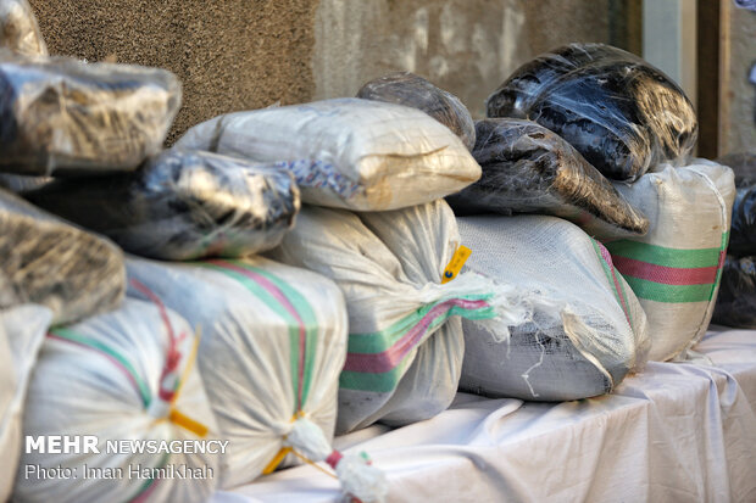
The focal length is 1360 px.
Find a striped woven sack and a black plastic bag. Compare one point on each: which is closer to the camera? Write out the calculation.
Striped woven sack: pixel (398, 307), depth: about 210.1 cm
Black plastic bag: pixel (181, 206), depth: about 188.2 cm
Compare the depths: 188.2 < 210.1
Closer: black plastic bag
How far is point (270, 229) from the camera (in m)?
1.952
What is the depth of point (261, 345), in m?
1.862
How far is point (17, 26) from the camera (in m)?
2.167
